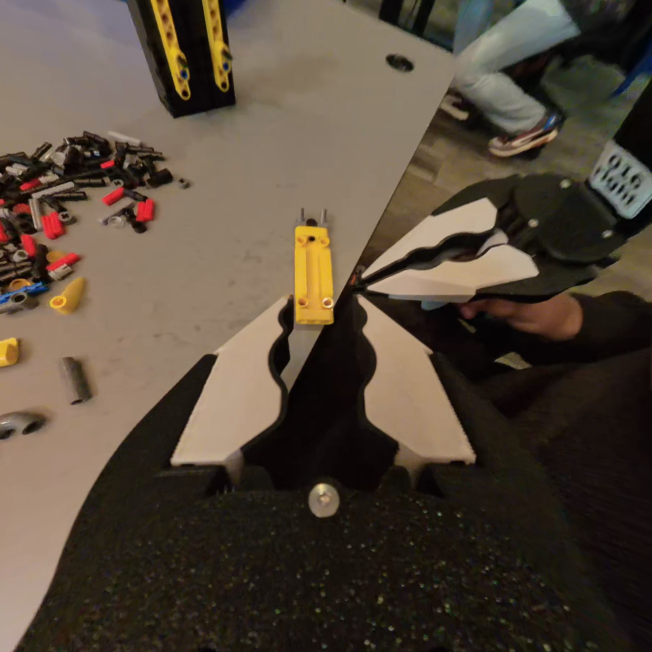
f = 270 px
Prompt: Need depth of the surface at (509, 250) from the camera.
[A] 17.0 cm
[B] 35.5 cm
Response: [A] 17.0 cm

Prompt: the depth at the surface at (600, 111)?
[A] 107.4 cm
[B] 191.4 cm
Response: [B] 191.4 cm

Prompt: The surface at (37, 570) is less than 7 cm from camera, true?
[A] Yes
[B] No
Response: [B] No

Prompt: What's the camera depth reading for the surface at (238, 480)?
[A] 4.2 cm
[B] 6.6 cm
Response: [B] 6.6 cm

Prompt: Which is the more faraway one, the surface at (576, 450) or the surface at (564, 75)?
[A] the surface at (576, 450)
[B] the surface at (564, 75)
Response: [B] the surface at (564, 75)

